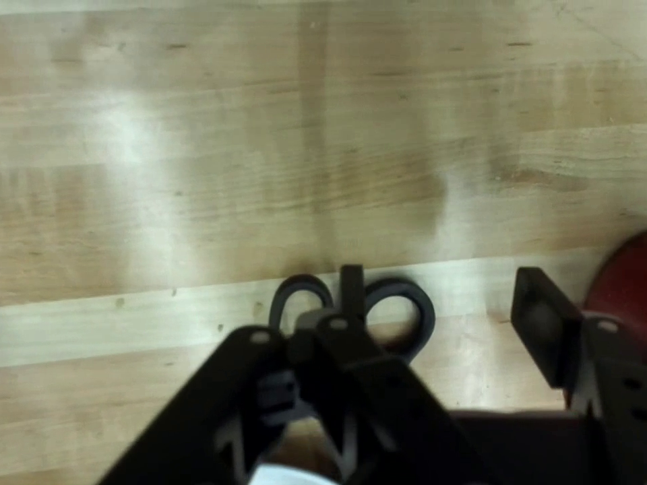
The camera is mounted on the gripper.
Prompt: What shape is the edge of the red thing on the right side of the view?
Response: The visible edge of the red thing is curved and rounded.

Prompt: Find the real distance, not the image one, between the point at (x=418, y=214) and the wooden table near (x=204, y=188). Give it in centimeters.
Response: 8.8 cm

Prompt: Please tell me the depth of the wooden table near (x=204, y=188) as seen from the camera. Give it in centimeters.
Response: 19.8 cm

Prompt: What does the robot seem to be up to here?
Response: Picking up or placing scissors

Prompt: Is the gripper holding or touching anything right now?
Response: It seems to be gripping or touching a pair of scissors with black handles.

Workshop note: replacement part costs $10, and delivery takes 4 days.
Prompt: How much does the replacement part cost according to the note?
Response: $10

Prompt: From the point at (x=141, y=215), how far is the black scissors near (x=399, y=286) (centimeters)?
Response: 10.8 cm

